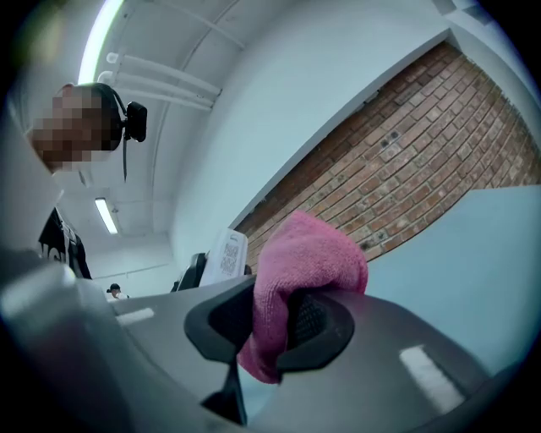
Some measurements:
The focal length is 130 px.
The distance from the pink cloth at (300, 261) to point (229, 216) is 39.8 inches.
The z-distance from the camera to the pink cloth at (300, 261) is 3.3 inches.
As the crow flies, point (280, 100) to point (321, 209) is 28.5 inches.
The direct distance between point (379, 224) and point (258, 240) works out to 32.8 inches.
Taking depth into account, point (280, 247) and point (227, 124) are 50.9 inches apart.
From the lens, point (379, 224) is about 19.9 inches away.
